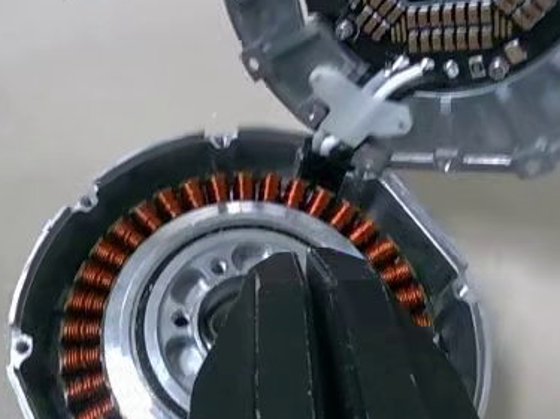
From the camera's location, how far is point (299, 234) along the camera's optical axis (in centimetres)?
12.7

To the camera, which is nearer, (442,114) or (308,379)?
(308,379)

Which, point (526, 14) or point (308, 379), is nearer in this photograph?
point (308, 379)

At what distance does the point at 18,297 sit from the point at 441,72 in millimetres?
97

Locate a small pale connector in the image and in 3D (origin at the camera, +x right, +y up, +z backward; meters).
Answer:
(365,105), at (0.018, 0.022, -0.126)

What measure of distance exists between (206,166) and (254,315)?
0.065 meters

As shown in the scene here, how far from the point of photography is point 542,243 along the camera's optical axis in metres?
0.153

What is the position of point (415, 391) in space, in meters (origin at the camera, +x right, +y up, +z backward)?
(0.015, -0.020, -0.067)

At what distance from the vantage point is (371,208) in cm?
13.3

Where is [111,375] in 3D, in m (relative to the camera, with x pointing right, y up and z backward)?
(-0.033, -0.032, -0.112)

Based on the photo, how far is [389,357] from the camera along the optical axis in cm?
7.1

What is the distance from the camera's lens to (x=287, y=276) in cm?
8.6

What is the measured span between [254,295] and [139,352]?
4.3 centimetres

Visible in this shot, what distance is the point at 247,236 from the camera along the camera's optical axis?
12.6cm

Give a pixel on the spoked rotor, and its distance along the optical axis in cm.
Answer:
(190, 297), 12.0 cm

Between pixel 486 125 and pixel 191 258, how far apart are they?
0.065m

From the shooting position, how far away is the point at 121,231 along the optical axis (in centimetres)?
12.7

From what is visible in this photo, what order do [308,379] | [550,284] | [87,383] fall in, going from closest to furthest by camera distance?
[308,379] → [87,383] → [550,284]

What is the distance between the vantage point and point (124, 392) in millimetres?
110
